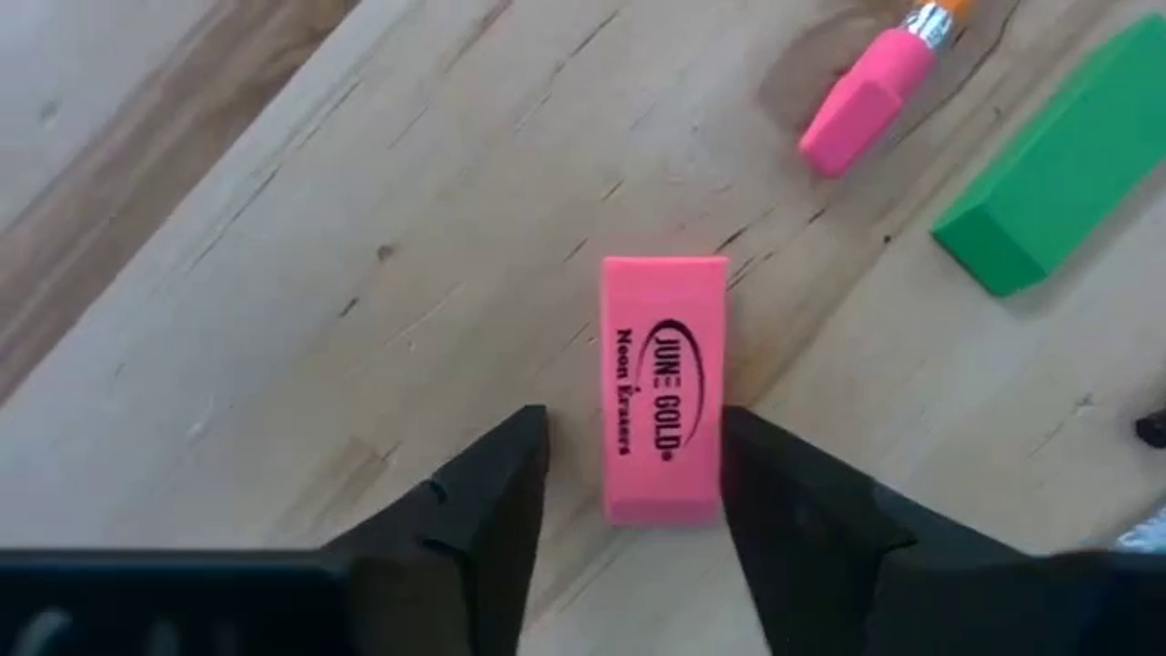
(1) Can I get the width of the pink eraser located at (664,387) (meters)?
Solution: Close to 0.020 m.
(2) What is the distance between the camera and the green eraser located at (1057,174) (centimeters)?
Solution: Looks like 9.9 cm.
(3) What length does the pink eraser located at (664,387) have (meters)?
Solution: I'd put the pink eraser located at (664,387) at 0.046 m.
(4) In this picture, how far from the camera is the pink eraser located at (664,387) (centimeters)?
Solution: It's about 9.8 cm away.
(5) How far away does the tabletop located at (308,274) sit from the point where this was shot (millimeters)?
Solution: That's 100 mm.
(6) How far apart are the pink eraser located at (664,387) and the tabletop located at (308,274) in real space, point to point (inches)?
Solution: 2.5 in
